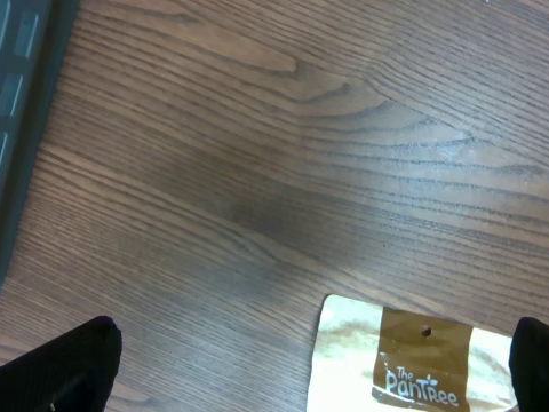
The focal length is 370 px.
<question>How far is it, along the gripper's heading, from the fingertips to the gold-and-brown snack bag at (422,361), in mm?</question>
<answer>The gold-and-brown snack bag at (422,361) is 130 millimetres ahead.</answer>
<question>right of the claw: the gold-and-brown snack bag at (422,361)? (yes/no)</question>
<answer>yes</answer>
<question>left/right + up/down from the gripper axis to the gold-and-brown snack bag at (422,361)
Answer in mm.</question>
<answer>Aligning the claw with the gold-and-brown snack bag at (422,361) in gripper coordinates takes 86 millimetres right and 156 millimetres down.</answer>
